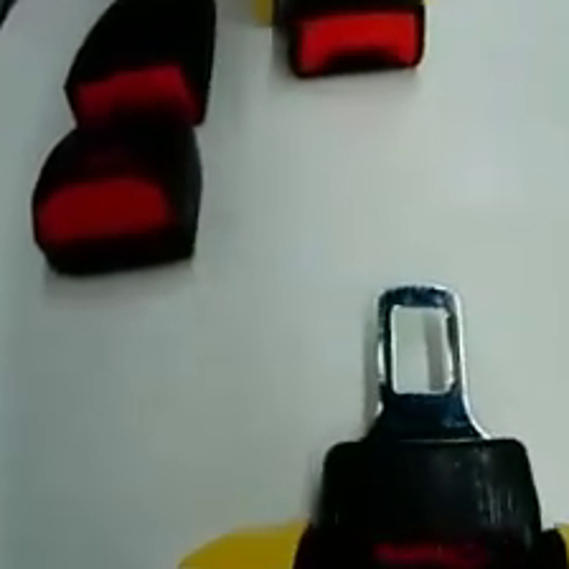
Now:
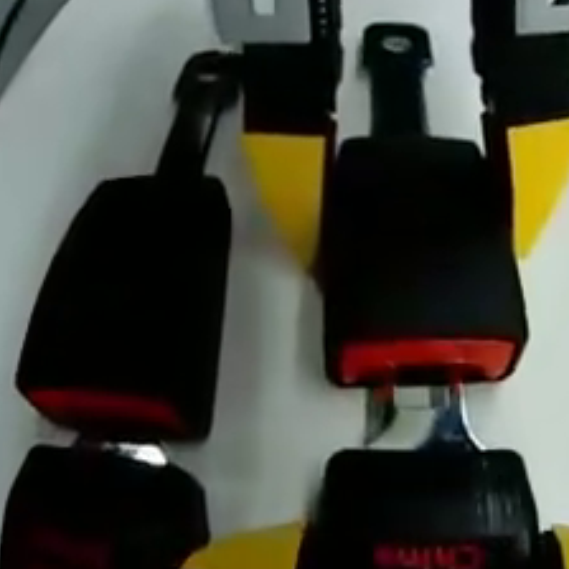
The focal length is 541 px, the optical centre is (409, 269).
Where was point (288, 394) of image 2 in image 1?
[263, 99]
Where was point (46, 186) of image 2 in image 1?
[69, 32]
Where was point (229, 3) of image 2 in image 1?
out of view
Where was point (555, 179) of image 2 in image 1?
out of view
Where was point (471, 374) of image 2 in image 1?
[392, 57]
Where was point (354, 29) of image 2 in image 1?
out of view
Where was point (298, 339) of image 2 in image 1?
[268, 70]
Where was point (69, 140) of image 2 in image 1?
[84, 5]
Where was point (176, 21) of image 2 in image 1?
out of view
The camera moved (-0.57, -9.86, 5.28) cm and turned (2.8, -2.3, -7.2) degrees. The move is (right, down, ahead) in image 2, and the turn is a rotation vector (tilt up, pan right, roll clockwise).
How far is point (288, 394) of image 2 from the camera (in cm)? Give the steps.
Match in image 1: (263, 99)
Lens distortion: too large to triangulate
Depth by eye ≈ 15.0 cm
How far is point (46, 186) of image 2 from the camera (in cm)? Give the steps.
Match in image 1: (69, 32)
Lens distortion: too large to triangulate
Depth by eye ≈ 17.8 cm
